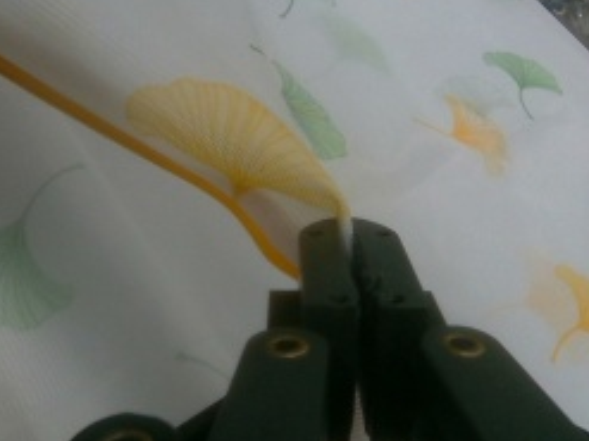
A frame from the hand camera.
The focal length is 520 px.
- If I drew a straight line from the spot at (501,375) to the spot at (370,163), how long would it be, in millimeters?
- 182 millimeters
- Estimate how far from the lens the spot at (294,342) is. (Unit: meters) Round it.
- 0.07 meters
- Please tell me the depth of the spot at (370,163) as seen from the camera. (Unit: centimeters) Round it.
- 24 centimeters
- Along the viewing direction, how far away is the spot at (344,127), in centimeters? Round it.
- 25 centimeters
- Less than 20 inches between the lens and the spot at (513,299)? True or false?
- true
